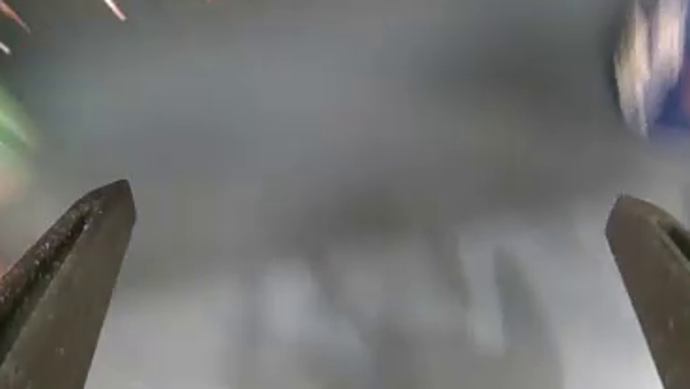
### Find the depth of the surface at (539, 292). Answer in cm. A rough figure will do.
26

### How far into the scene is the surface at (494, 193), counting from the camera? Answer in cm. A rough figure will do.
28

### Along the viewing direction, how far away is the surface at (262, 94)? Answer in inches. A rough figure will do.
12

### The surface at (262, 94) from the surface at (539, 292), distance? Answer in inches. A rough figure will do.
6

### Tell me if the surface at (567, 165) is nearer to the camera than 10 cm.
nope

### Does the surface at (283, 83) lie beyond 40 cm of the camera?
nope

